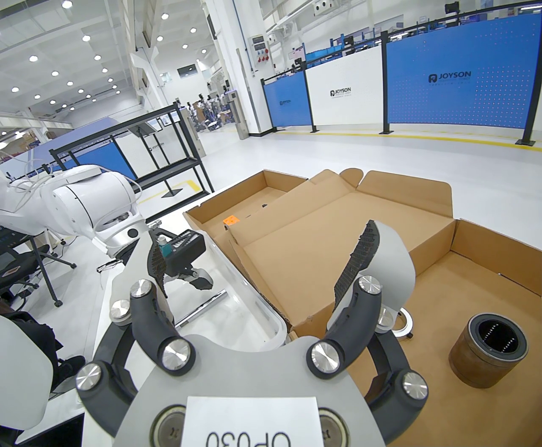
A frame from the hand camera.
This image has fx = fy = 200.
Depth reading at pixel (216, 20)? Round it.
12 ft
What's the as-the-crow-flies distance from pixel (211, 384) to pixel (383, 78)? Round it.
11 ft
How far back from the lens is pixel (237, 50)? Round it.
12 ft
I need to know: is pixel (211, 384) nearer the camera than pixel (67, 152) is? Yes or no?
Yes
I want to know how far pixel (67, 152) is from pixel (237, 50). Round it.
12 ft
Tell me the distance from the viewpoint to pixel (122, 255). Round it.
1 ft
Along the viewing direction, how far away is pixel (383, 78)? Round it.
8 ft
